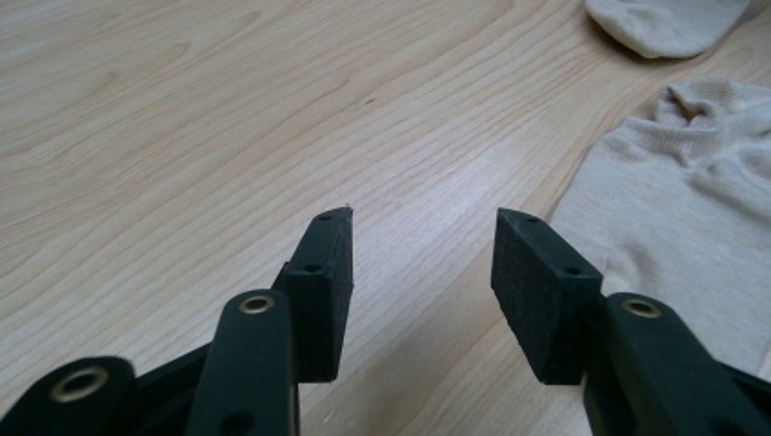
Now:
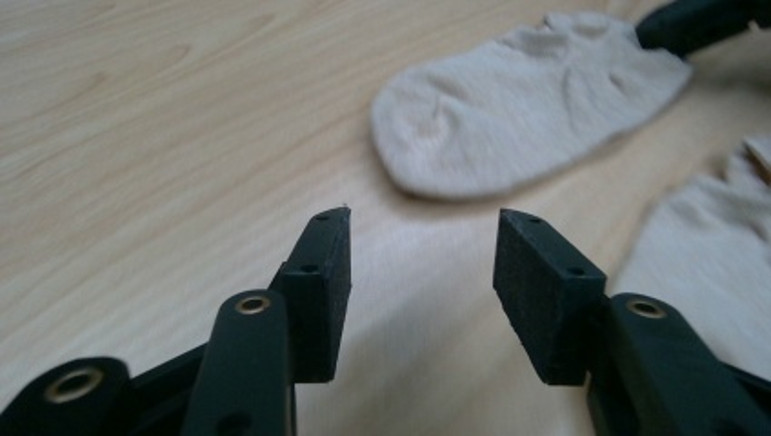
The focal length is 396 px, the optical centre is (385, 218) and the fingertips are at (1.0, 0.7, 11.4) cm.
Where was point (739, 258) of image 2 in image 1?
[662, 181]
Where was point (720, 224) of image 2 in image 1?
[648, 154]
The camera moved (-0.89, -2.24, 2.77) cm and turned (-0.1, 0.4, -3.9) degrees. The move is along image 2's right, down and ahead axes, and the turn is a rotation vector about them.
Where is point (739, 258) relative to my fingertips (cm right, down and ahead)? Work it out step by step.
Same point in image 1: (662, 181)
Lens distortion: small
Without the rotation = (662, 181) rotated by (0.1, -0.4, 3.9) degrees = (660, 199)
Parallax in x = 660 - 739 = -79 px
Pixels from centre = 660 - 385 = 275 px
Depth = (focal length * move right - pixels from centre * move ahead) / parallax = (396 * (-0.89) - 275 * 2.77) / (-79) = (-352.44 - 761.75) / (-79) = -1114.19 / (-79) = 14.1 cm
Right of the camera = (x - centre x) * depth / focal length = (739 - 385) * 14.1 / 396 = 12.6 cm
Down from the camera = (y - centre y) * depth / focal length = (258 - 218) * 14.1 / 396 = 1.4 cm
Offset = (right, down, depth) - fingertips = (12.6, 1.4, 14.1) - (1.0, 0.7, 11.4) = (11.6, 0.7, 2.7) cm
Between the fingers? no
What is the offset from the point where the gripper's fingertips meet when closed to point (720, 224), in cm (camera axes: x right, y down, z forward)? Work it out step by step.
Same point in image 1: (648, 154)
Lens distortion: small
Without the rotation = (648, 154) rotated by (0.1, -0.4, 3.9) degrees = (648, 171)
Parallax in x = 648 - 720 = -72 px
Pixels from centre = 648 - 385 = 263 px
Depth = (focal length * move right - pixels from centre * move ahead) / parallax = (396 * (-0.89) - 263 * 2.77) / (-72) = (-352.44 - 728.51) / (-72) = -1080.95 / (-72) = 15.0 cm
Right of the camera = (x - centre x) * depth / focal length = (720 - 385) * 15.0 / 396 = 12.7 cm
Down from the camera = (y - centre y) * depth / focal length = (224 - 218) * 15.0 / 396 = 0.2 cm
Offset = (right, down, depth) - fingertips = (12.7, 0.2, 15.0) - (1.0, 0.7, 11.4) = (11.7, -0.5, 3.6) cm
Between the fingers? no
